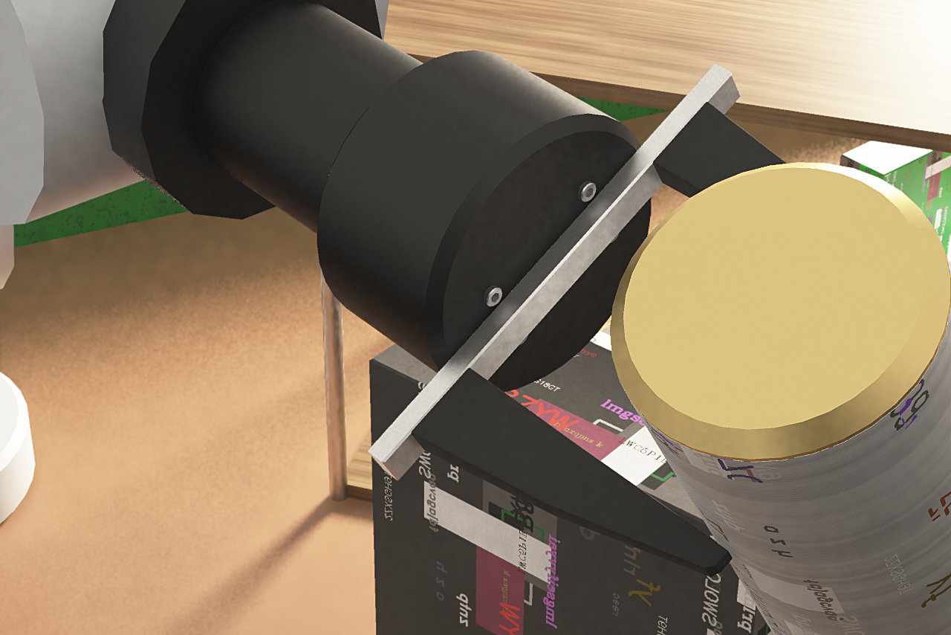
Operator: How much more distant than the spot at (660, 305) is the spot at (937, 97), in cm?
Robot: approximately 40.6 cm
Operator: How far back from the lens is the spot at (86, 398), in cm?
Robot: approximately 102.9 cm
Operator: Depth reading at the spot at (864, 169), in cm?
Robot: approximately 105.3 cm
Operator: Depth ordering question: the spot at (469, 219) in front of the spot at (923, 44) relative to the camera? True or false?
Robot: true
Operator: Estimate the true distance between the spot at (469, 219) and the spot at (923, 44). [cm]
Robot: approximately 43.3 cm
Operator: Tell me the distance between the camera and the spot at (293, 440). [cm]
Robot: approximately 100.1 cm
Operator: Kindly provide the distance between the spot at (86, 398) and the spot at (660, 305). [cm]
Robot: approximately 68.4 cm
